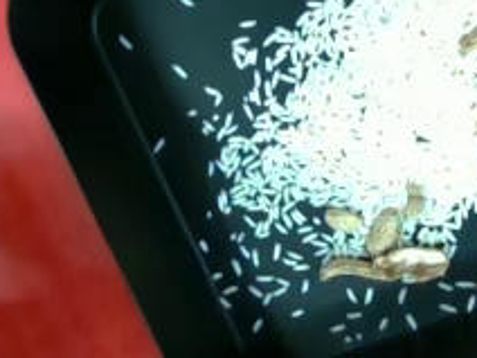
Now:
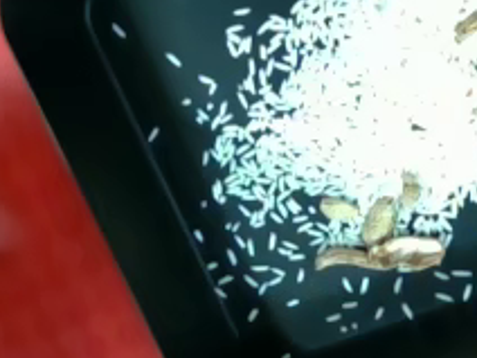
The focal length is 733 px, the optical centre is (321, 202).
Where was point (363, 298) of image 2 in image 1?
[367, 308]
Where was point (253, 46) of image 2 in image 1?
[258, 58]
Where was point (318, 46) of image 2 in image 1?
[323, 58]
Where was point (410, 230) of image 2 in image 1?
[414, 241]
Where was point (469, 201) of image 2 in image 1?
[473, 212]
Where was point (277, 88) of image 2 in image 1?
[283, 100]
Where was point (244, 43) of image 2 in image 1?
[249, 55]
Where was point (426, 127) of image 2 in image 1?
[430, 139]
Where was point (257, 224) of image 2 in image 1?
[262, 234]
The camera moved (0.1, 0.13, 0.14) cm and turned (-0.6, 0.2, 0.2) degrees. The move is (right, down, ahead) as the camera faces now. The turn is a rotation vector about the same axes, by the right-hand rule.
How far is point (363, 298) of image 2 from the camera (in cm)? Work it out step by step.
Match in image 1: (367, 308)
Lens distortion: small
With the camera's turn undone = (367, 308) rotated by (0.6, -0.2, -0.2) degrees = (365, 300)
Disparity in x = 365 - 363 = 2 px, too small to triangulate
Depth ≈ 28.2 cm
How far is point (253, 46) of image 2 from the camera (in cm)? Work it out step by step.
Match in image 1: (258, 58)
Lens distortion: small
With the camera's turn undone = (258, 58) rotated by (0.6, -0.2, -0.2) degrees = (255, 50)
Disparity in y = 50 - 46 = 4 px, too small to triangulate
Depth ≈ 26.7 cm
